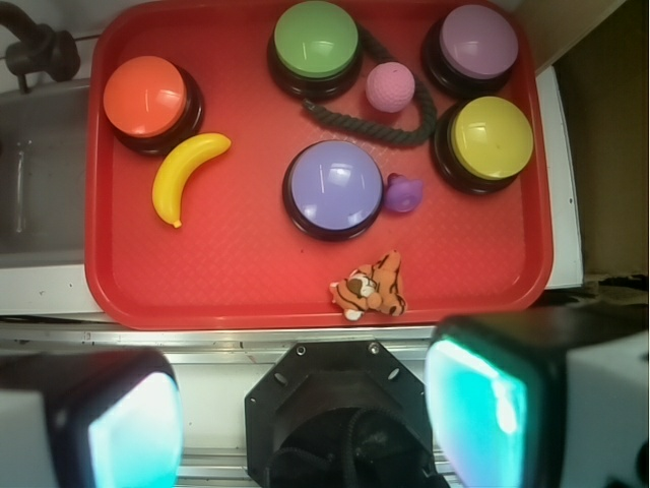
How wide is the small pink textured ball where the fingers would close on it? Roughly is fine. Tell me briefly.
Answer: Around 4 cm across.
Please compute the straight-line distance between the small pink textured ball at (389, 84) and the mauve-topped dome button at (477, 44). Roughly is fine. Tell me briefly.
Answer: Looks like 9 cm.
